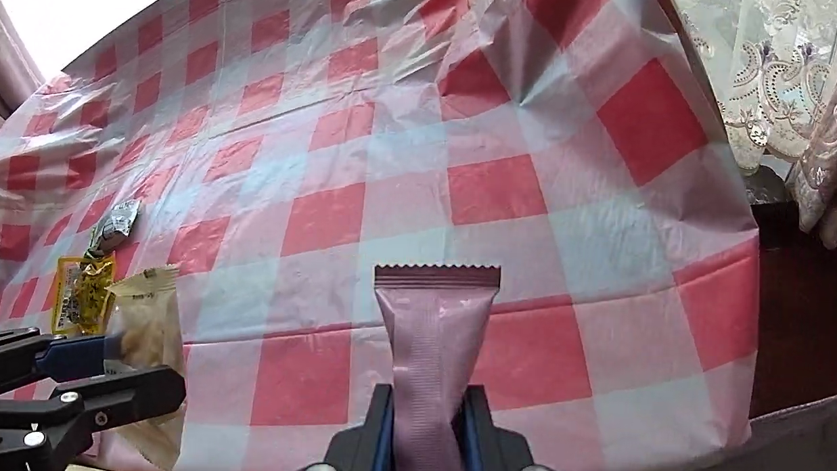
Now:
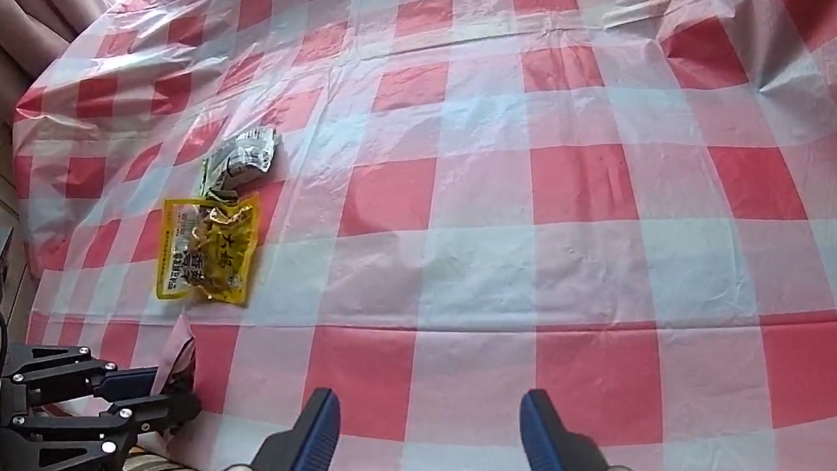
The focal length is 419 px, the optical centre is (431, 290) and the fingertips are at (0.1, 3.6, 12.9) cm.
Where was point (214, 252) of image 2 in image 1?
[85, 297]
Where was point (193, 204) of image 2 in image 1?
[76, 261]
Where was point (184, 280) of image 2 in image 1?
[68, 319]
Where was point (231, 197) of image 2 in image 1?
[99, 256]
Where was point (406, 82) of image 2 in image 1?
[231, 155]
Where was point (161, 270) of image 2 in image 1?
[55, 313]
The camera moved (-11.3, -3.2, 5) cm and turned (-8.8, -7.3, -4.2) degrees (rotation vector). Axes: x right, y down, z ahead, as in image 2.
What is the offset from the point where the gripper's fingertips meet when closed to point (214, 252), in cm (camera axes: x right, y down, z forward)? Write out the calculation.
In image 1: (85, 297)
Lens distortion: too large to triangulate
Estimated depth ≈ 24.1 cm
Right of the camera ≈ -13.9 cm
Down from the camera ≈ -2.4 cm
From the fingertips = (right, down, depth) − fingertips = (-13.9, -2.4, 24.1) − (0.1, 3.6, 12.9) = (-14.0, -6.0, 11.2) cm
Between the fingers? no
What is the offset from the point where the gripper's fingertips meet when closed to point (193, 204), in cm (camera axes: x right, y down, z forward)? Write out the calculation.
In image 1: (76, 261)
Lens distortion: too large to triangulate
Estimated depth ≈ 25.4 cm
Right of the camera ≈ -16.6 cm
Down from the camera ≈ -6.1 cm
From the fingertips = (right, down, depth) − fingertips = (-16.6, -6.1, 25.4) − (0.1, 3.6, 12.9) = (-16.7, -9.7, 12.5) cm
Between the fingers? no
